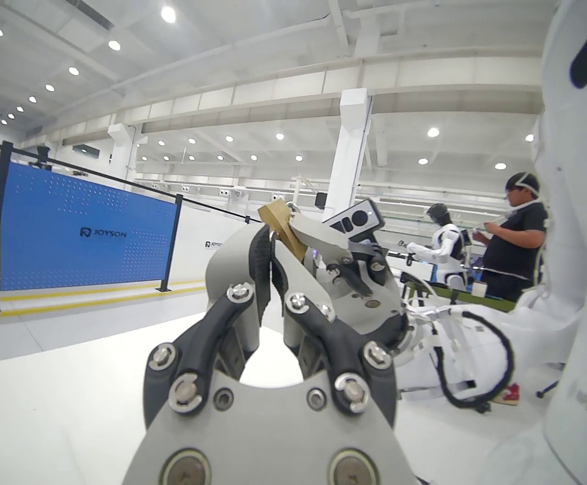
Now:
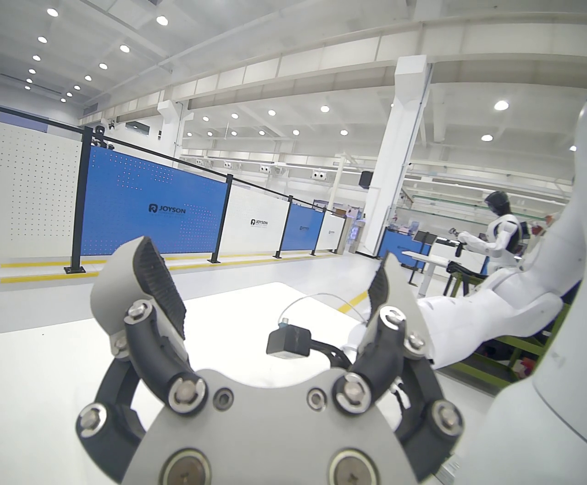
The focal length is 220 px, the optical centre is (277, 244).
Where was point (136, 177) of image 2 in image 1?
[67, 198]
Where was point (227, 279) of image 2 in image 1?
[178, 307]
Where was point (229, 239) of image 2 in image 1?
[180, 264]
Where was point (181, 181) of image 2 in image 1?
[123, 202]
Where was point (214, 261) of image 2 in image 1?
[164, 289]
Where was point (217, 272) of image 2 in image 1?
[167, 301]
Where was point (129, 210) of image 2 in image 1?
[57, 235]
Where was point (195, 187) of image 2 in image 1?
[140, 209]
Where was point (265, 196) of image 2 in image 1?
[224, 218]
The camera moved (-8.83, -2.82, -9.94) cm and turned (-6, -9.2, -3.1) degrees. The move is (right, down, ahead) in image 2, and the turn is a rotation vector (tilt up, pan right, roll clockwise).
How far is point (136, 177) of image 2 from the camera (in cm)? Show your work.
Same point in image 1: (67, 198)
Lens distortion: too large to triangulate
Depth by eye ≈ 191.2 cm
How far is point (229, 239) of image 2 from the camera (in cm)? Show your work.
Same point in image 1: (180, 264)
Lens distortion: small
Corrected for the turn = (180, 264) rotated by (6, 9.2, 3.1) degrees = (220, 236)
Disparity in x = 220 - 229 = -9 px, too small to triangulate
Depth by eye ≈ 301.8 cm
